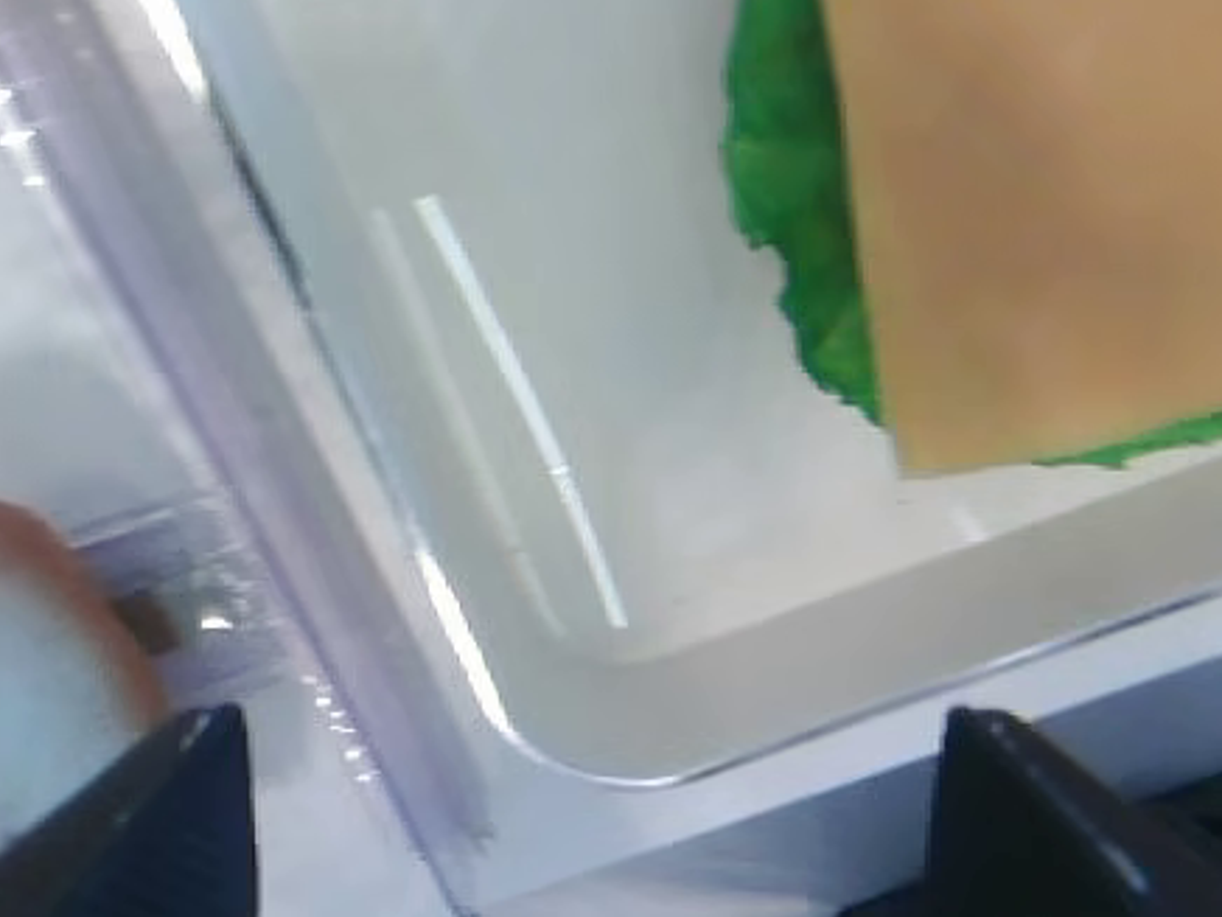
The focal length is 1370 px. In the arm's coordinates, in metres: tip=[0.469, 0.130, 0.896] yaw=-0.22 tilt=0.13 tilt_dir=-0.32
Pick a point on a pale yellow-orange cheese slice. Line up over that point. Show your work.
Pale yellow-orange cheese slice: at (1158, 74)
Where the gripper would land: (498, 356)
Error right in the image ~ 0.082 m
Error up in the image ~ 0.048 m
Image right, in the arm's axes = (cos(yaw), sin(yaw)) = (cos(-0.22), sin(-0.22)) = (0.976, -0.218)
Image up, in the arm's axes = (-sin(yaw), cos(yaw)) = (0.218, 0.976)
Move = error right * image right + error up * image up = 0.082 * (0.976, -0.218) + 0.048 * (0.218, 0.976) = (0.090, 0.029) m
New position = tip + move = (0.469, 0.130) + (0.090, 0.029) = (0.559, 0.159) m
Length of the move = sqrt(0.090**2 + 0.029**2) = 0.095 m
Lined up to begin with (within 0.02 m)? 0.095 >= 0.02, so no
